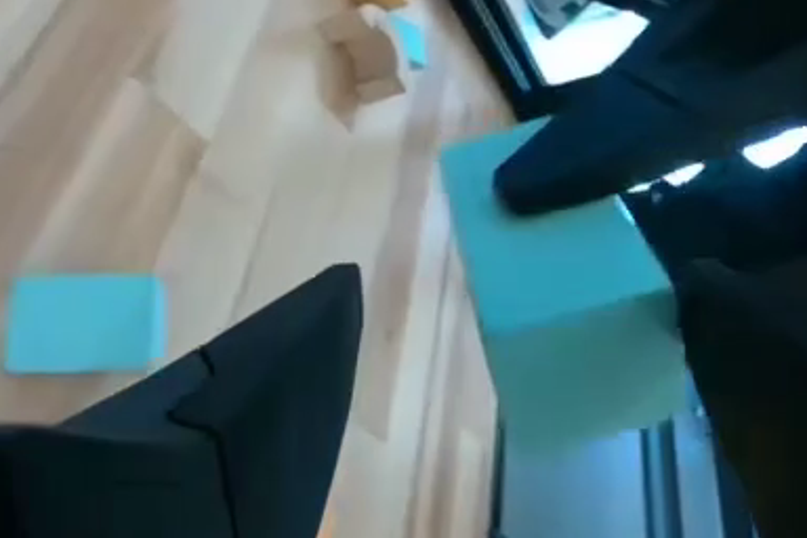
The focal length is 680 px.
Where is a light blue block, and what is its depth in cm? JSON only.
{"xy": [83, 318], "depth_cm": 21.4}
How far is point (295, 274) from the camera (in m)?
0.335
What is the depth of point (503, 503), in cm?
48.2
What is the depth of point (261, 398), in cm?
6.7
